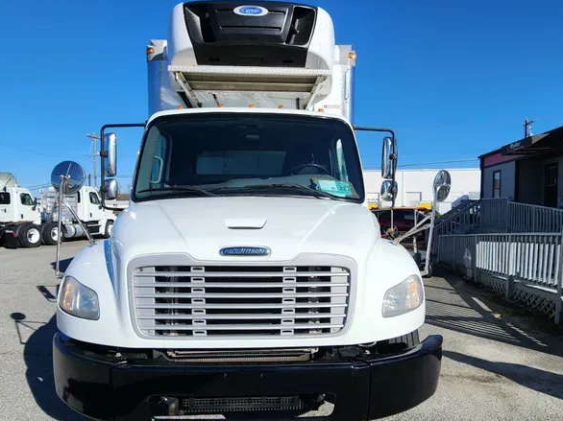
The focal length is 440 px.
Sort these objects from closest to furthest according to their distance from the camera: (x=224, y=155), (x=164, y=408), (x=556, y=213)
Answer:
(x=164, y=408), (x=224, y=155), (x=556, y=213)

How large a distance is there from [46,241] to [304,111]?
67.0ft

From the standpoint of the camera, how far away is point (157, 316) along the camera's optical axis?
8.12ft

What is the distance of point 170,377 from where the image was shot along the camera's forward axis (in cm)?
230

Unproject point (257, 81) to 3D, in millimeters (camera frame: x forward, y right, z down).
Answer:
(4510, -250, -1312)

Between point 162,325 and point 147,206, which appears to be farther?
point 147,206

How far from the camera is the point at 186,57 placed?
424 centimetres

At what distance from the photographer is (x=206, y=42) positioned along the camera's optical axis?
13.6 ft

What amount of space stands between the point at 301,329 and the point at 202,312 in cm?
58

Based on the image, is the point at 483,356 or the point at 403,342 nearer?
the point at 403,342

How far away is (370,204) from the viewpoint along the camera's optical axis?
5528mm

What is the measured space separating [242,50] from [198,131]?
0.93m

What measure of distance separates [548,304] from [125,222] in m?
5.84

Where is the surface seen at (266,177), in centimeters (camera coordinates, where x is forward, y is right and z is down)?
(382, -13, -28)

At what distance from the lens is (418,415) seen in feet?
10.9

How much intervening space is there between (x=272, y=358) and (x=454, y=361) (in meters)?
2.76

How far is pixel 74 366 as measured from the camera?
7.99ft

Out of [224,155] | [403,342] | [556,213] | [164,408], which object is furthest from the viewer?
[556,213]

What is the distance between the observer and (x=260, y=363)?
2.43 m

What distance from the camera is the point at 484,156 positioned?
1985 cm

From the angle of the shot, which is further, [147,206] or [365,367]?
[147,206]

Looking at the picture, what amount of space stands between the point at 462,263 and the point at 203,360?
9116mm

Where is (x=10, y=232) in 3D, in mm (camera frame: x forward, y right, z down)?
(18892, -11639, 951)
